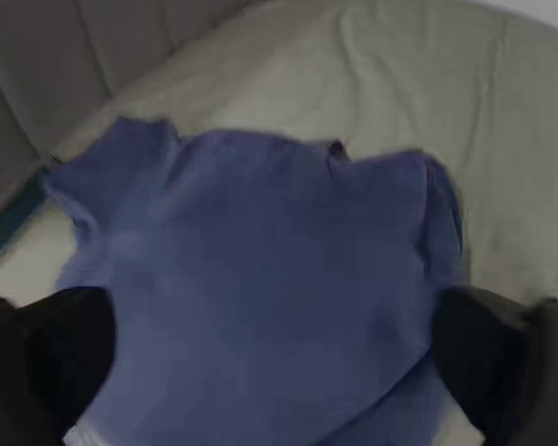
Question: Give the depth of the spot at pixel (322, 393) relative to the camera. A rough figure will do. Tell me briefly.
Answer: Measured from the camera, the spot at pixel (322, 393) is 21cm away.

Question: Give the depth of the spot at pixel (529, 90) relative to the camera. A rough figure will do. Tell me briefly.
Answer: Measured from the camera, the spot at pixel (529, 90) is 39cm away.

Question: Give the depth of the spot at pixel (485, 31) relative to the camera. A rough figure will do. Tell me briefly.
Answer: Measured from the camera, the spot at pixel (485, 31) is 53cm away.

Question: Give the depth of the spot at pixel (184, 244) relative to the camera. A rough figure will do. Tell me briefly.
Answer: Measured from the camera, the spot at pixel (184, 244) is 29cm away.

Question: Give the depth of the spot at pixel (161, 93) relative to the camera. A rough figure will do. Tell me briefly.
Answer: Measured from the camera, the spot at pixel (161, 93) is 45cm away.

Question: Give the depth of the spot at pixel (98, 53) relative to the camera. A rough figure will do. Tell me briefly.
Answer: Measured from the camera, the spot at pixel (98, 53) is 38cm away.

